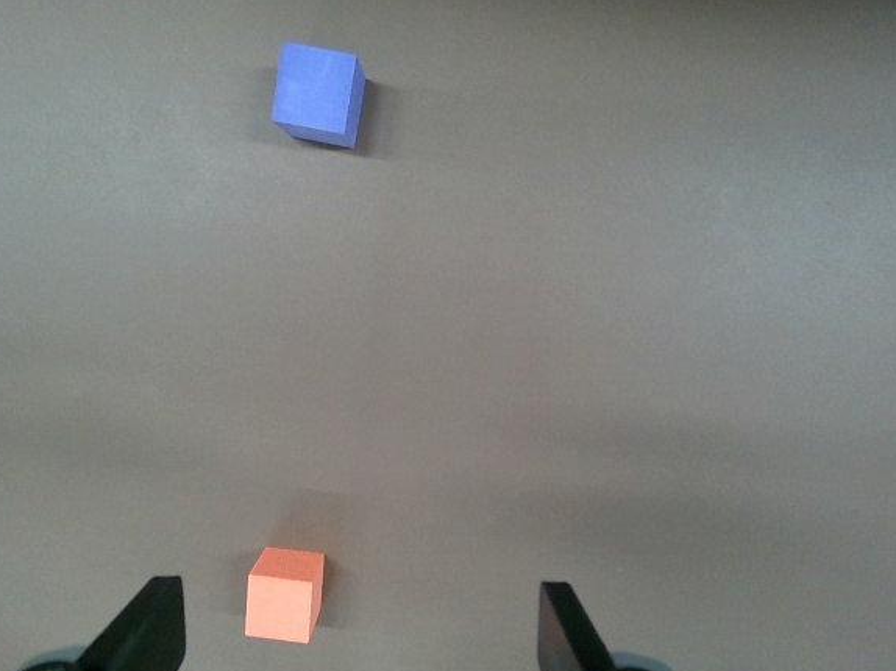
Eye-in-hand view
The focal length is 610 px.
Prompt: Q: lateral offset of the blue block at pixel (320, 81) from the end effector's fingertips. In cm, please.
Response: 5.3 left

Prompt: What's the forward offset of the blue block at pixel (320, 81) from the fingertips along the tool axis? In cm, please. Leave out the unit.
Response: 33.9

